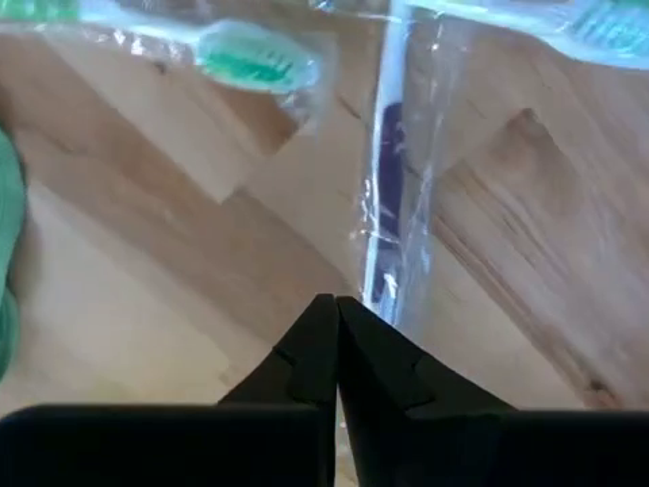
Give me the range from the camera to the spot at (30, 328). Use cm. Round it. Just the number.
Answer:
16
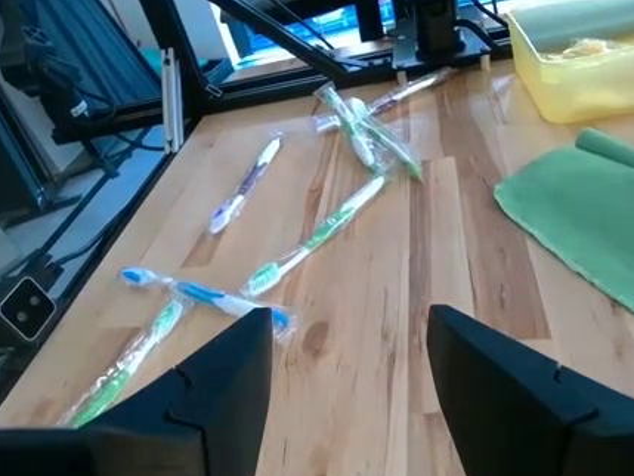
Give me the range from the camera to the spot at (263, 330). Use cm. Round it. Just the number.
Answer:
9
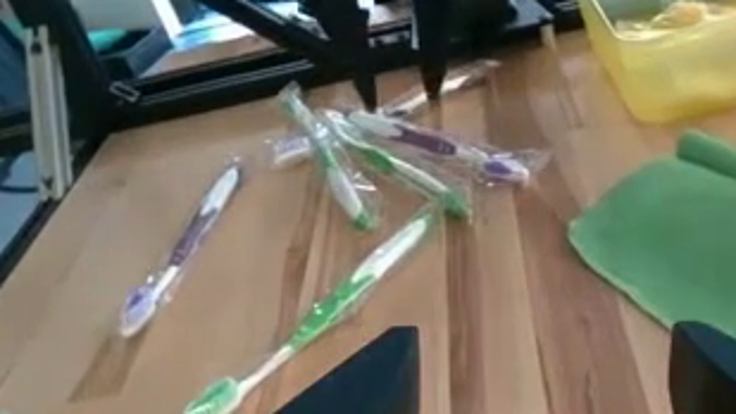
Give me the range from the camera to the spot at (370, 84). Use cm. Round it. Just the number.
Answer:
51
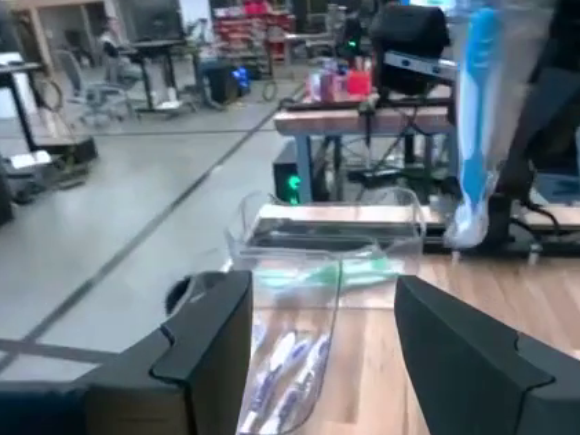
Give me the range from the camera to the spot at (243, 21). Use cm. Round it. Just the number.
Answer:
565
